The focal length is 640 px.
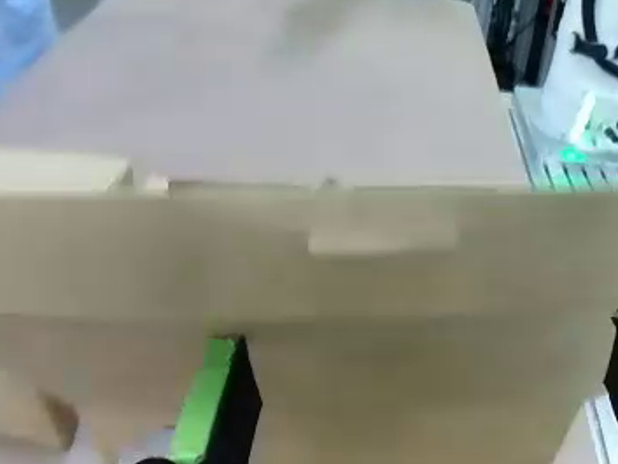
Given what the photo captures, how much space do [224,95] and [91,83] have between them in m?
0.168

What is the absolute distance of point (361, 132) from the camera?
2.119ft

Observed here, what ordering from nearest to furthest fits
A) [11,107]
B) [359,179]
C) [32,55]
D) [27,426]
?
[27,426]
[359,179]
[11,107]
[32,55]

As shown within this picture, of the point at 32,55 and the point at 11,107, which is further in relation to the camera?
the point at 32,55

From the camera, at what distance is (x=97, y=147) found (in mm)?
605

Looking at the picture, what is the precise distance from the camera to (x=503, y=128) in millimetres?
660

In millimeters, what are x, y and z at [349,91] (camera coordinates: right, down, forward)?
(45, -160, 715)

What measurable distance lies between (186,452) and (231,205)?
44mm

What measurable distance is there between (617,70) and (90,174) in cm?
74.8

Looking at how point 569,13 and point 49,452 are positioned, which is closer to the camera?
point 49,452

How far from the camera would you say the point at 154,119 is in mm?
648

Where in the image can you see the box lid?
(365,277)

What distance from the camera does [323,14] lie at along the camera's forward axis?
91.4 centimetres

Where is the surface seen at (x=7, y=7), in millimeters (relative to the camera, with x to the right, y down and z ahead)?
(-390, -271, 710)

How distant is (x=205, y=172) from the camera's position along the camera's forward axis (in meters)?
0.578

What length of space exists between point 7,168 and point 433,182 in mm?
365

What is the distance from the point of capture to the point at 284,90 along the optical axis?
71.2 cm

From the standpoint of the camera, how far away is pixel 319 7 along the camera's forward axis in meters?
0.940
